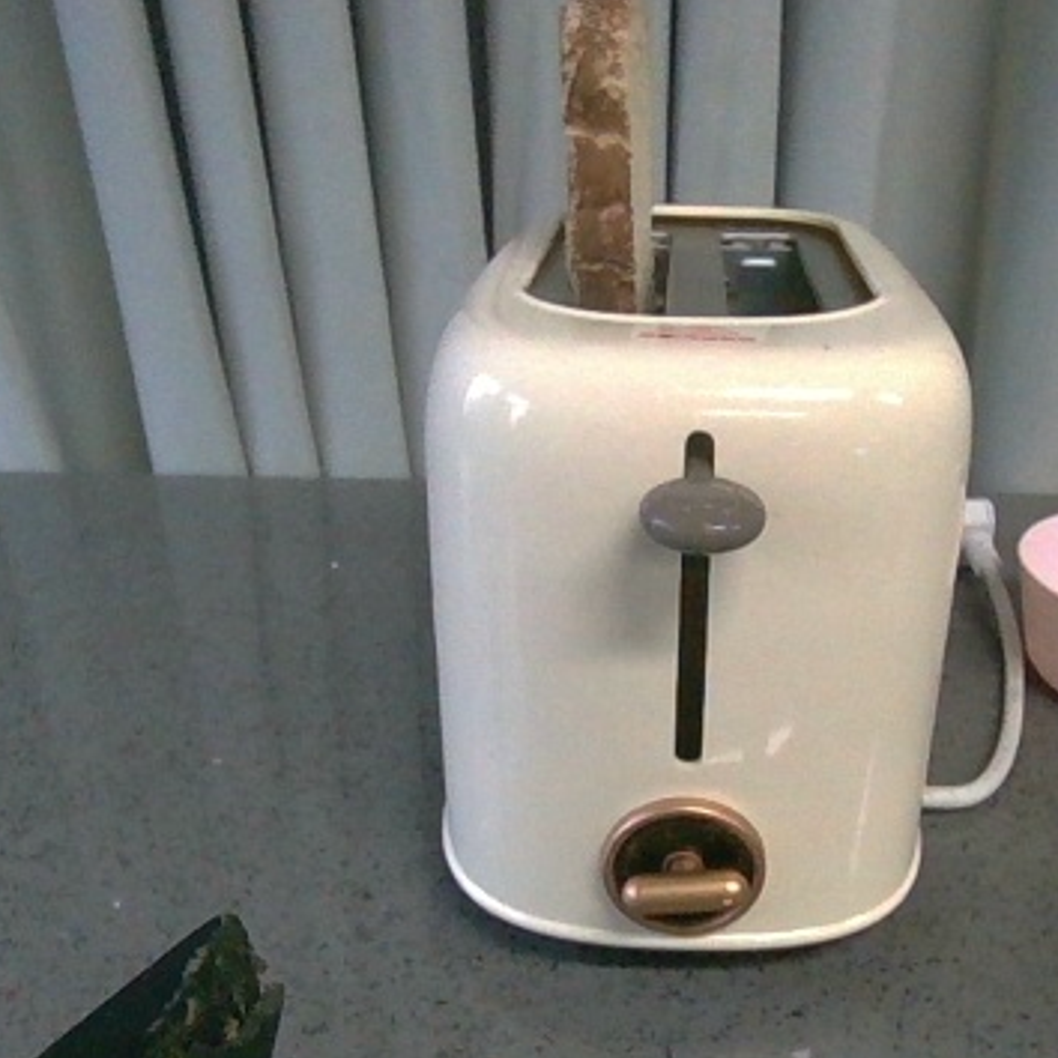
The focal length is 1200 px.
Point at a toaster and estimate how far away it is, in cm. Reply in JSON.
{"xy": [694, 500], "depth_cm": 22.7}
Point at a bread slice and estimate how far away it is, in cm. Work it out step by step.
Position in the image: (608, 58)
Edge pixels: (567, 145), (650, 144)
Apparent size = sqrt((650 - 567)^2 + (145 - 144)^2) = 83 px
Actual size ≈ 2.1 cm
Distance = focal length * actual size / apparent size = 1200 * 2.1 / 83 = 30.4 cm
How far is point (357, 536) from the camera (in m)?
0.57
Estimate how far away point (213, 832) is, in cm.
36.5
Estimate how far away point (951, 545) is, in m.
0.27
